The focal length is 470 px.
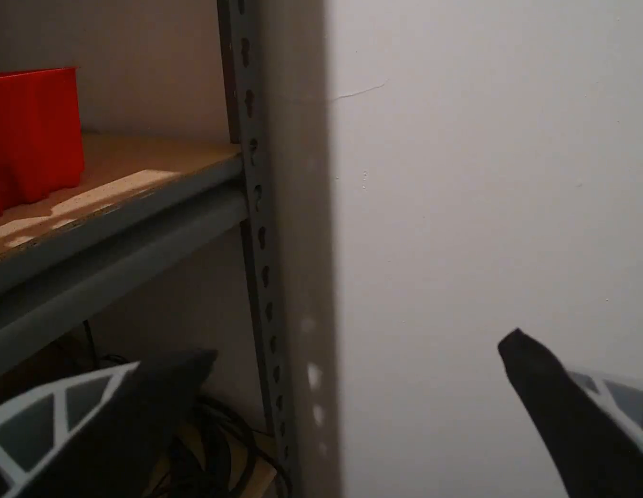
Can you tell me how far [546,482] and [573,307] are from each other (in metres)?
0.205

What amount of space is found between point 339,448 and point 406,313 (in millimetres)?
220

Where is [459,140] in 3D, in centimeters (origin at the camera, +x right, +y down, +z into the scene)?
(10.3, -8.1, 33.7)

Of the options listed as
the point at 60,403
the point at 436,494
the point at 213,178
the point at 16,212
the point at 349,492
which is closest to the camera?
the point at 60,403

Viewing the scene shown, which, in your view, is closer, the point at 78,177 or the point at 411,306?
the point at 78,177

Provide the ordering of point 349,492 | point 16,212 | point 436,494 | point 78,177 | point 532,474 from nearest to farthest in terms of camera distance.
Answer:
point 16,212, point 78,177, point 532,474, point 436,494, point 349,492

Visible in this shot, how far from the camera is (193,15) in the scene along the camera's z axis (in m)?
0.386

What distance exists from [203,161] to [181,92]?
0.357 ft

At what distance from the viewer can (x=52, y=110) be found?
26.8 centimetres

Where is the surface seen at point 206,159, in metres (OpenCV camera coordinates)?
(-0.091, -0.070, 0.362)

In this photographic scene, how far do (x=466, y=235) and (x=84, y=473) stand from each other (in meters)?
0.334

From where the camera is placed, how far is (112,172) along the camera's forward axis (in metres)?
0.337

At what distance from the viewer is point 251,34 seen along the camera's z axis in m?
0.355

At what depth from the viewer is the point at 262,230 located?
1.388ft

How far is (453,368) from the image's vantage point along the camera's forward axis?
0.421 m

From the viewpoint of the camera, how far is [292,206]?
427mm

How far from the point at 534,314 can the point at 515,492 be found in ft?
0.719

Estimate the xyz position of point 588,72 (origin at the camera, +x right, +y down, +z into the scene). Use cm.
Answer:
(17.6, -11.7, 28.1)

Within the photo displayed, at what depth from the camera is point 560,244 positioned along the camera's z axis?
1.095ft

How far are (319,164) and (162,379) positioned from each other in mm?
321

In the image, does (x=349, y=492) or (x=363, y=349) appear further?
(x=349, y=492)

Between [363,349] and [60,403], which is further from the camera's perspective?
[363,349]

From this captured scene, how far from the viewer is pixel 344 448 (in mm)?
533
